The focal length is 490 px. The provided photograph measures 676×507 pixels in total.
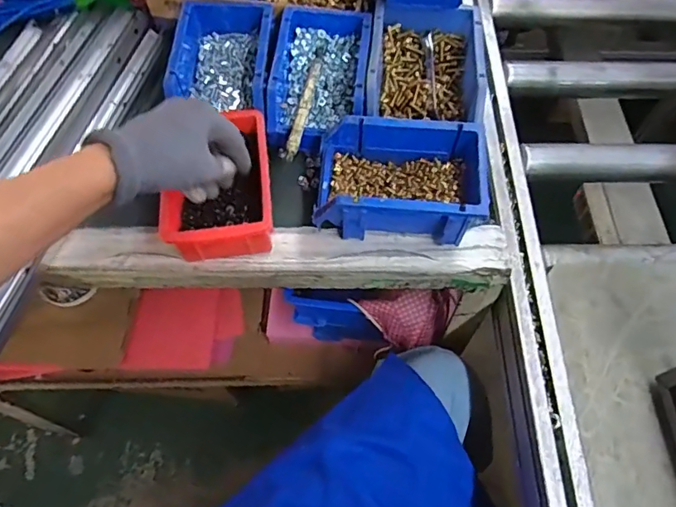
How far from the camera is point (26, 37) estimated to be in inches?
24.44

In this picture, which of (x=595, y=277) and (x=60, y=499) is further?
(x=60, y=499)

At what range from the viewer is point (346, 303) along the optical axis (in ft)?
2.16

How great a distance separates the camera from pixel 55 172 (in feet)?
1.12

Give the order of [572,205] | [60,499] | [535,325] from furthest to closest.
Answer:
[60,499] → [572,205] → [535,325]

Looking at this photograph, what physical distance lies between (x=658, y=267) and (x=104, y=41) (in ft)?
2.24

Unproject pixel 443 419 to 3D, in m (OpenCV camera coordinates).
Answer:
(0.116, 0.181, 0.529)

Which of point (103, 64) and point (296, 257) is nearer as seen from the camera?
point (296, 257)

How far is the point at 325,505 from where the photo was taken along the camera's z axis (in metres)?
0.48

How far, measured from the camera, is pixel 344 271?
48.5cm

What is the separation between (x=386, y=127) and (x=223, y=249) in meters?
0.20

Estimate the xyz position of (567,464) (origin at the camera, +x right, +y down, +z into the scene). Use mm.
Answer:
(203, 186, 420)

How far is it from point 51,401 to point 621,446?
1163mm

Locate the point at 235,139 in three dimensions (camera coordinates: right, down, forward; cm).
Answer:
(-9.2, -10.3, 45.3)

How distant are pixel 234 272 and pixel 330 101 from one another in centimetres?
22.0

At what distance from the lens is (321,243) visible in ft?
1.64

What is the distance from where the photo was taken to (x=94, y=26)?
0.62m

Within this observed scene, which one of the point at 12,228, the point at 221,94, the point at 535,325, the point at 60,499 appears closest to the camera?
the point at 12,228

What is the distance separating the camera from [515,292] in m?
0.49

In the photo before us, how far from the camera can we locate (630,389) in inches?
17.63

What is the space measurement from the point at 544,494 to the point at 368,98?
1.329 ft

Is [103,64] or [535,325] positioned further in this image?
[103,64]

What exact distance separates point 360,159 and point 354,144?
1.7 centimetres
